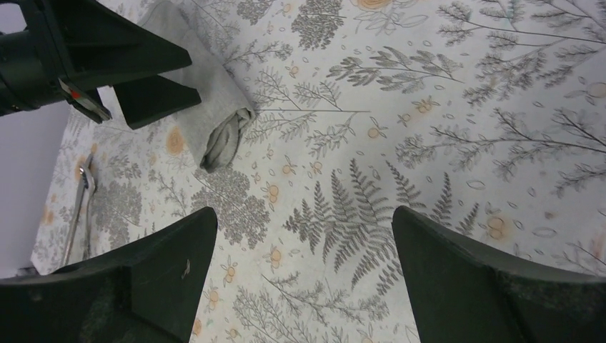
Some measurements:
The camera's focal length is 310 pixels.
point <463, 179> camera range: 20.7 cm
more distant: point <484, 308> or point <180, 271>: point <180, 271>
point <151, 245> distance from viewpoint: 9.4 cm
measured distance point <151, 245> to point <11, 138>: 71.0 cm
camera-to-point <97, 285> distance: 6.5 cm
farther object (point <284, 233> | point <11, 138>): point <11, 138>
